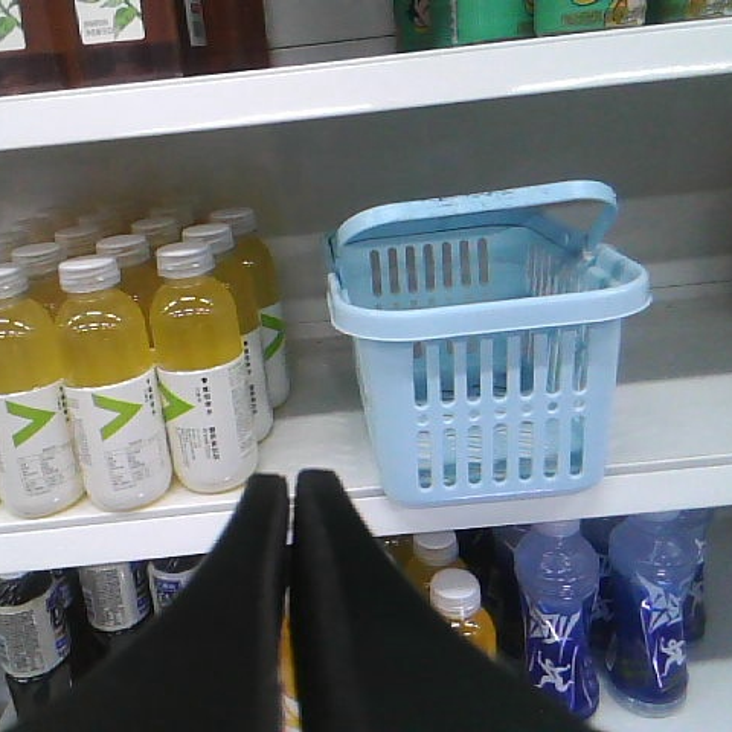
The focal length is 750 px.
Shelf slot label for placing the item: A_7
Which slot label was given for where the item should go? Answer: A_7
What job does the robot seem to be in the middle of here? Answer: It seems to be picking up or placing items on a store shelf.
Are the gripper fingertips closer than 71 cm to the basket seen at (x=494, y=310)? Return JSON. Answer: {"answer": true}
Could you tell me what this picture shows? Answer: A light blue plastic basket sits on a white shelf beside rows of yellow drink bottles, with more drinks on the shelves above and below and a dark gripper in the foreground.
